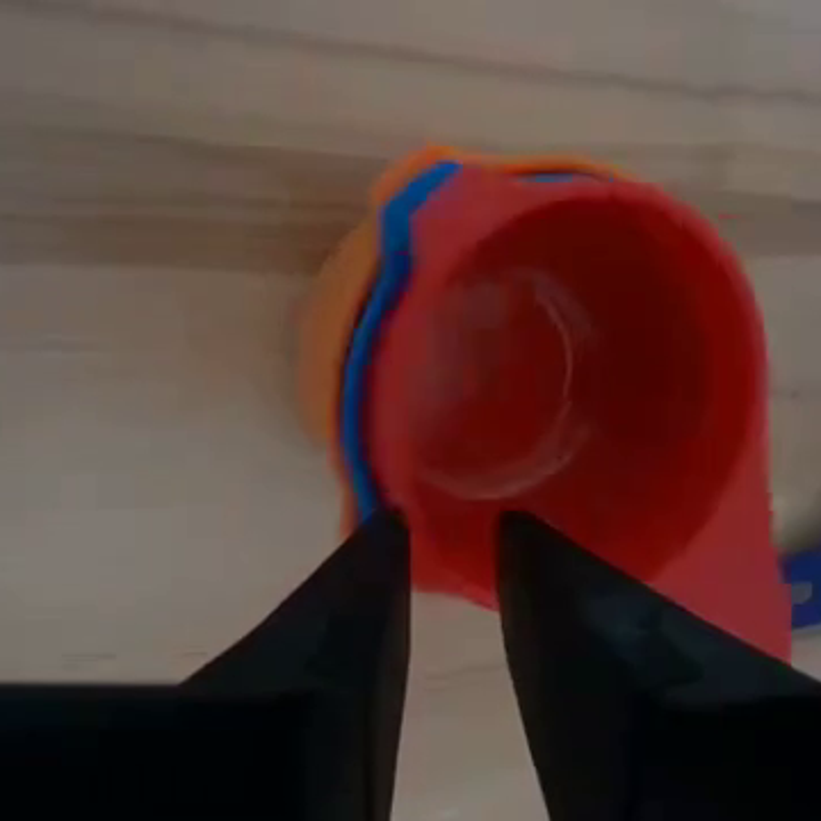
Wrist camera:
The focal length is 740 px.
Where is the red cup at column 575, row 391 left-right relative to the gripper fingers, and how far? About 1.3 inches right, I think.
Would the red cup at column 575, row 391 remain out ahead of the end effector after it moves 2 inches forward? yes
